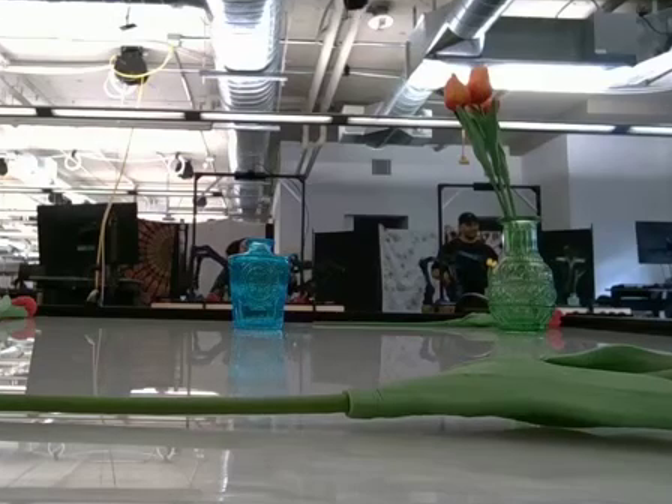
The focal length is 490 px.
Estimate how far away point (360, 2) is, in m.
0.42
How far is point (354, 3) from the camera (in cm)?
42.0
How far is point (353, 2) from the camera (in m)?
0.42
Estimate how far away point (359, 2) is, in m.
0.42
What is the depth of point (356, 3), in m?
0.42
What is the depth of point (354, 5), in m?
0.42
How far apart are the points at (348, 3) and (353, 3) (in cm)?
0.4
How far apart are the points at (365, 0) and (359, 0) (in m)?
0.005
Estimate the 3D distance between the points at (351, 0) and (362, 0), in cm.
0.9
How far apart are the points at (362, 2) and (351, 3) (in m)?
0.009
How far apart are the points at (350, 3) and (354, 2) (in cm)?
0.4
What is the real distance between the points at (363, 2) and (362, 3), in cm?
0.2
